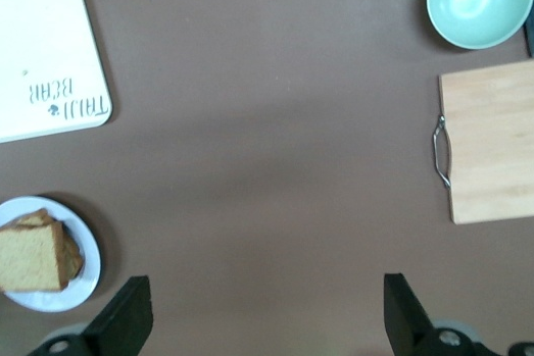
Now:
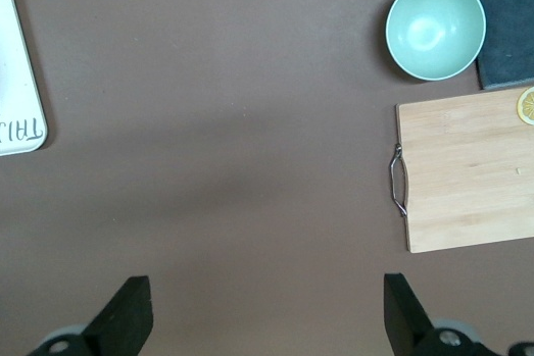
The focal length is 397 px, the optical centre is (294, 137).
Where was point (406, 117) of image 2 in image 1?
[450, 88]
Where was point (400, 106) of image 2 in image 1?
[443, 76]
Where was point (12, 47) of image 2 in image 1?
[81, 31]
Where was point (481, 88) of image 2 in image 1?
[530, 55]
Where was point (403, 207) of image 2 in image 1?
[447, 178]
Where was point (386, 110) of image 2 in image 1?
[428, 81]
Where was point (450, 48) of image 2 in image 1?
[496, 15]
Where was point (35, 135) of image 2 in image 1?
[101, 111]
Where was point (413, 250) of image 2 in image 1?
[456, 221]
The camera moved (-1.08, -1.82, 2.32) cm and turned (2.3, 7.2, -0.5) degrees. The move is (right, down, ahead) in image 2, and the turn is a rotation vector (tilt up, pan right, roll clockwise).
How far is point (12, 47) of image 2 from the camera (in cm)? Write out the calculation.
Match in image 1: (81, 31)
Lens distortion: small
With the camera's turn undone = (81, 31) rotated by (-2.3, -7.2, 0.5) degrees = (15, 38)
Disparity in y = 38 - 47 = -9 px, too small to triangulate
Estimated depth ≈ 55.8 cm
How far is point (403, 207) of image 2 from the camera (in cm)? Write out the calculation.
Match in image 1: (447, 178)
Lens distortion: small
With the camera's turn undone = (447, 178) rotated by (-2.3, -7.2, 0.5) degrees = (392, 193)
Disparity in y = 193 - 207 = -14 px
Pixels from centre = 193 - 137 = 56 px
Depth = (focal length · move down - pixels from centre · move ahead) / disparity = (397 · (-1.82) - 56 · 2.32) / (-14) = (-722.54 - 129.92) / (-14) = -852.46 / (-14) = 60.9 cm
